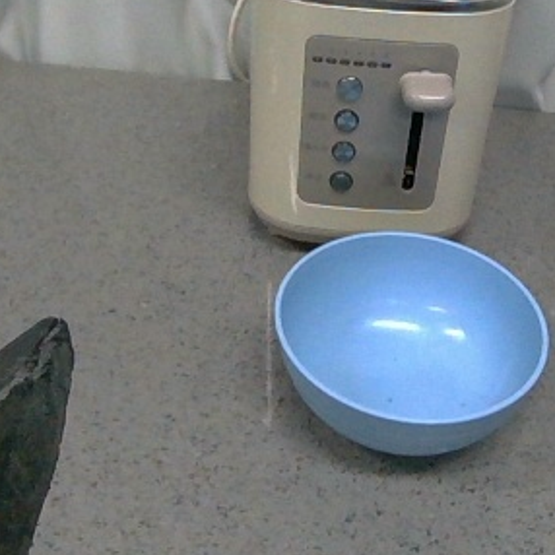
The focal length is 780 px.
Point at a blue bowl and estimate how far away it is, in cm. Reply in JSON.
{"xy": [412, 334], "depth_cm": 43.9}
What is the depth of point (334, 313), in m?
0.429
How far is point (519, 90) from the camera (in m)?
0.699
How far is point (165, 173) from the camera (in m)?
0.583
